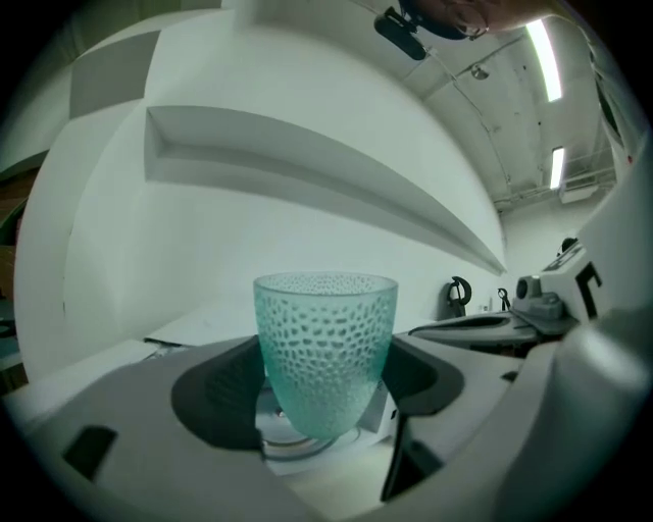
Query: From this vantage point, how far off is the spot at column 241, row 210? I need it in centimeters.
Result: 39.6 cm.
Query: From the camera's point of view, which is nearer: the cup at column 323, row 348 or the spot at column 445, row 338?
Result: The cup at column 323, row 348.
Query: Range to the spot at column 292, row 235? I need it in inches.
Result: 18.0 in.
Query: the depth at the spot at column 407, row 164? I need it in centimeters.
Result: 52.7 cm.
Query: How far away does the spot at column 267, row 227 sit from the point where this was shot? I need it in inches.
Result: 16.8 in.
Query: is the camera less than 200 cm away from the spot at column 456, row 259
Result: Yep.
